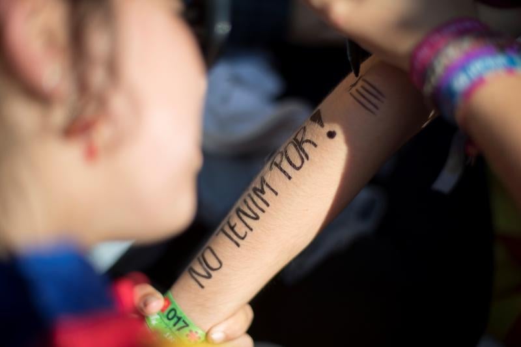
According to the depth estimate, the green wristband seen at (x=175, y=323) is 34.5 in from the camera.
